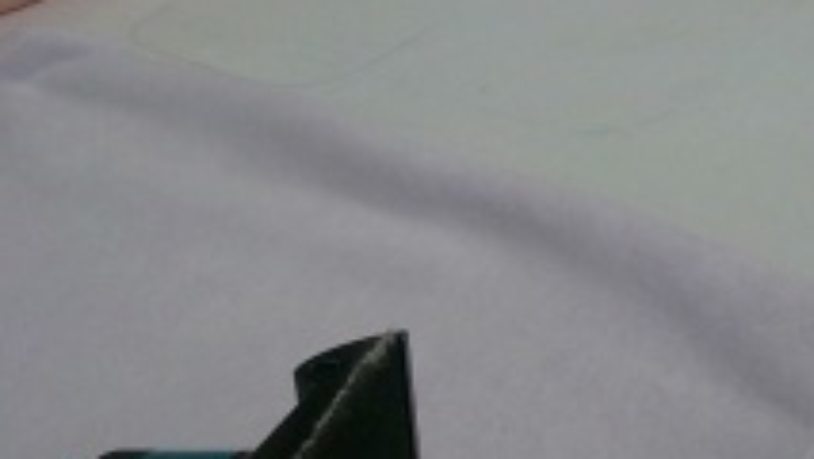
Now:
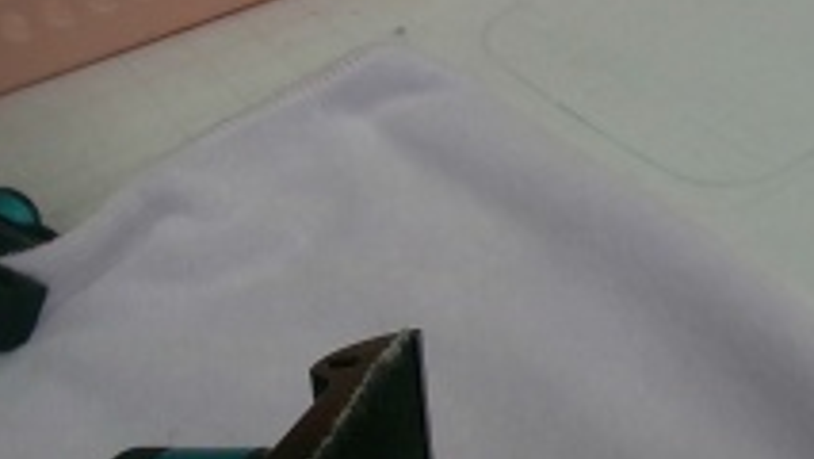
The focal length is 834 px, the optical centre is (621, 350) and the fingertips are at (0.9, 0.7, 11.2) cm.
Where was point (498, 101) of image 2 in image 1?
[141, 62]
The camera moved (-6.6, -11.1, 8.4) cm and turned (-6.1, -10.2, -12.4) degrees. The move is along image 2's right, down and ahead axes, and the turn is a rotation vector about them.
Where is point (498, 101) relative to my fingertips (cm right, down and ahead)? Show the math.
In image 1: (141, 62)
Lens distortion: small
Without the rotation = (141, 62) rotated by (6.1, 10.2, 12.4) degrees = (381, -95)
Shift in y = -95 - 101 = -196 px
Pixels from centre = -95 - 350 = -445 px
Depth = (focal length × move down - pixels from centre × move ahead) / shift = (834 × (-11.1) - (-445) × 8.4) / (-196) = (-9257.4 - (-3738)) / (-196) = -5519.4 / (-196) = 28.2 cm
Right of the camera = (x - centre x) × depth / focal length = (498 - 621) × 28.2 / 834 = -4.2 cm
Down from the camera = (y - centre y) × depth / focal length = (101 - 350) × 28.2 / 834 = -8.4 cm
From the fingertips = (right, down, depth) - fingertips = (-4.2, -8.4, 28.2) - (0.9, 0.7, 11.2) = (-5.1, -9.1, 17.0) cm
Between the fingers? no
